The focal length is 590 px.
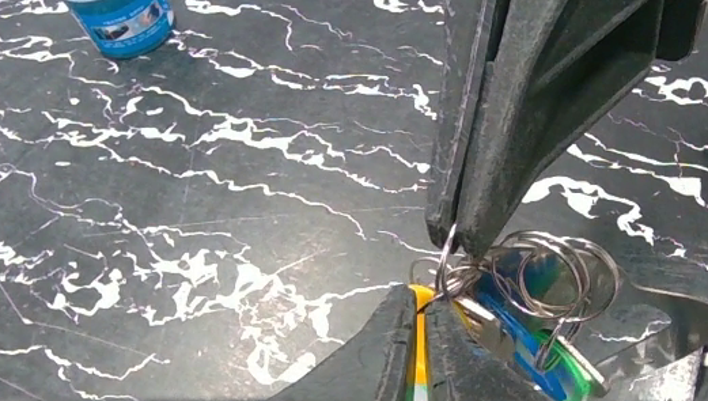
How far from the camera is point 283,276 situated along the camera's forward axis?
339mm

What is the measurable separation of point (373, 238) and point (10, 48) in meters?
0.360

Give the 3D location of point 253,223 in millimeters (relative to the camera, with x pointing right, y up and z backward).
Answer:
(-59, -14, -364)

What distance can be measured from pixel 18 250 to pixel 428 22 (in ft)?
1.026

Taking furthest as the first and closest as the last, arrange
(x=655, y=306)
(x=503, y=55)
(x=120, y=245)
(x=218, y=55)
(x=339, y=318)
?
1. (x=218, y=55)
2. (x=120, y=245)
3. (x=339, y=318)
4. (x=655, y=306)
5. (x=503, y=55)

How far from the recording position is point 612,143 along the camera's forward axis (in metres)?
0.346

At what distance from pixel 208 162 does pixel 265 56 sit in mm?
99

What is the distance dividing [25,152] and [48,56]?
0.326ft

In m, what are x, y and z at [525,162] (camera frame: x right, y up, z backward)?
(0.038, 0.008, -0.127)

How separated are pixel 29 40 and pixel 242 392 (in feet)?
1.209

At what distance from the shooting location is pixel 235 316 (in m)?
0.331

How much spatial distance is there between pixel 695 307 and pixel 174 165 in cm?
32.4

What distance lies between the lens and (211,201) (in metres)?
0.380

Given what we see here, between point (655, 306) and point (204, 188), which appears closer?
point (655, 306)

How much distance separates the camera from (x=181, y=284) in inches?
13.76

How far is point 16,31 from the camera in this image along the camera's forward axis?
1.715 ft

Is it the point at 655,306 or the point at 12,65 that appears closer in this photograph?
the point at 655,306

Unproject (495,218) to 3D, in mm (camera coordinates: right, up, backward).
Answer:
(30, -4, -123)

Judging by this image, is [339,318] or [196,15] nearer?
[339,318]

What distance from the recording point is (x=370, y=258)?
33.5 centimetres

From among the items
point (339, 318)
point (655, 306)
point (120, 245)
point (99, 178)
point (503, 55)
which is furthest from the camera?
point (99, 178)

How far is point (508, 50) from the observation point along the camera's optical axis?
0.386 feet

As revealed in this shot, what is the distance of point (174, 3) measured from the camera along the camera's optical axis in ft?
1.663
